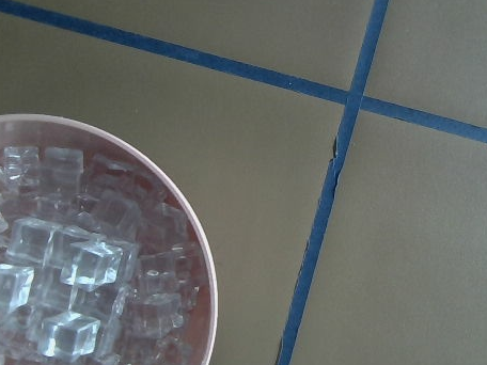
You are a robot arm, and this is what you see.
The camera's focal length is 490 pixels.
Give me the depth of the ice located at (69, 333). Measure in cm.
30.3
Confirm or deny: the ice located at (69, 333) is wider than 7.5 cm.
no
